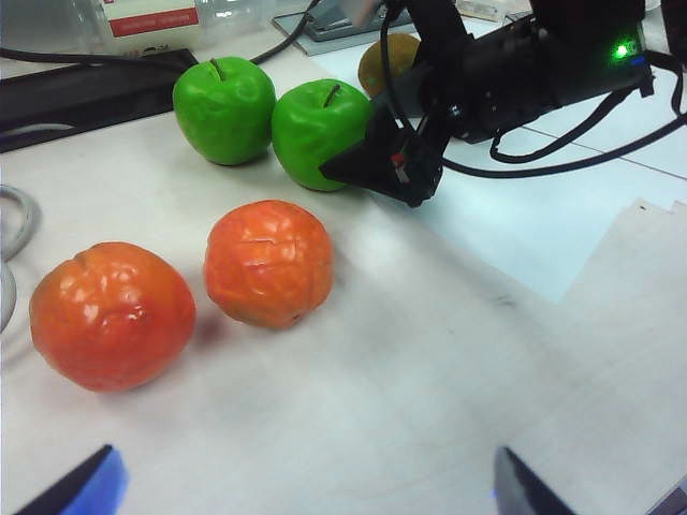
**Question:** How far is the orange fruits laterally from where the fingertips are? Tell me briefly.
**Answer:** Approximately 103 millimeters to the left.

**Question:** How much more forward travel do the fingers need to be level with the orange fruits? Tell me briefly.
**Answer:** It's 120 millimeters.

